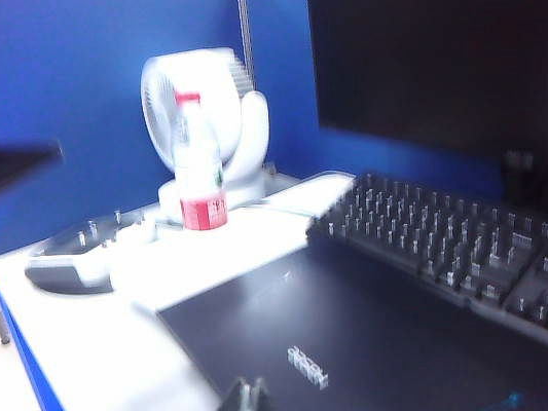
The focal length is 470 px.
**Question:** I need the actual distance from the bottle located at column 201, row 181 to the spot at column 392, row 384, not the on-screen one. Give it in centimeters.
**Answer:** 35.2 centimeters

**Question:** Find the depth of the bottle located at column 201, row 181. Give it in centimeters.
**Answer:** 60.9 centimeters

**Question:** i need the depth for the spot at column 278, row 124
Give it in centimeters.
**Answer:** 104.9 centimeters

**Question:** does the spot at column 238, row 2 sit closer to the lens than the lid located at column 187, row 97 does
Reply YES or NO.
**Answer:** NO

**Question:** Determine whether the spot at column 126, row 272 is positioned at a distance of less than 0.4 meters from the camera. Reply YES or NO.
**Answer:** NO

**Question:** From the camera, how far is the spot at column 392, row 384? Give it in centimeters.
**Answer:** 36.5 centimeters

